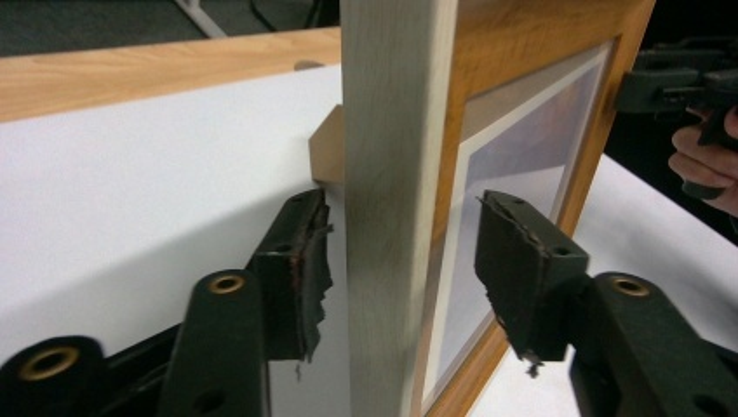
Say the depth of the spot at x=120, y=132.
About 10.0 inches.
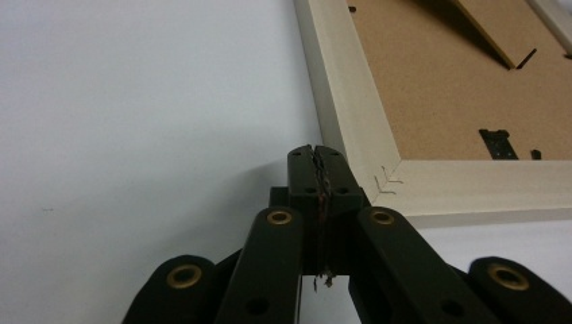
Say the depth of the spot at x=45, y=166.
About 4.2 inches.
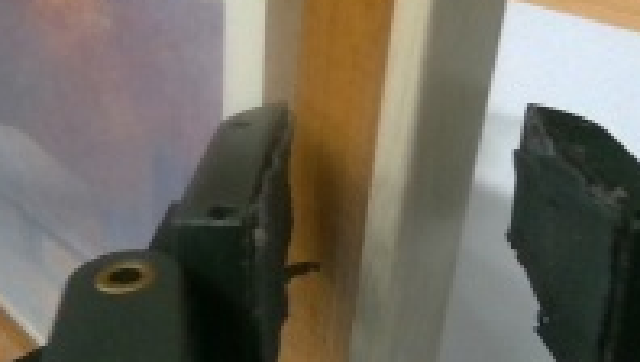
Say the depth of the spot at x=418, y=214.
About 3.7 inches.
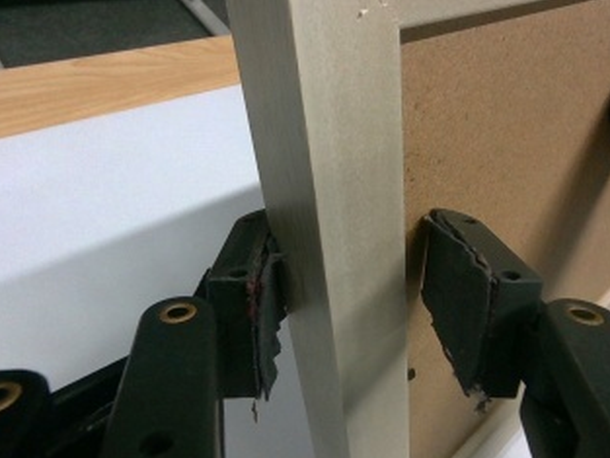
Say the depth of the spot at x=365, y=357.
About 3.5 inches.
